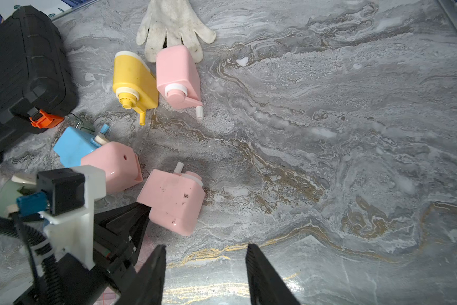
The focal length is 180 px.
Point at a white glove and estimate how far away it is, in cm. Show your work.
Pixel: (170, 19)
Opposite edges: (138, 30), (214, 31)
Span in pixels = sqrt((214 - 138)^2 + (31 - 30)^2) = 76 px
Actual span: about 15.5 cm
Depth = focal length * actual span / span in pixels = 180 * 15.5 / 76 = 36.7 cm
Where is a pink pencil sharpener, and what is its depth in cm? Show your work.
Pixel: (172, 193)
Opposite edges: (145, 182), (200, 207)
Span in pixels = sqrt((200 - 145)^2 + (207 - 182)^2) = 60 px
Actual span: about 8.8 cm
Depth = focal length * actual span / span in pixels = 180 * 8.8 / 60 = 26.4 cm
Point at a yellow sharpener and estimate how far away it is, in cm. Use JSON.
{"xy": [137, 93], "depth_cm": 29.5}
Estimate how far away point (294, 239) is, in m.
0.248
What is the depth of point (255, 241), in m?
0.259
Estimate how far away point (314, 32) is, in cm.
31.6
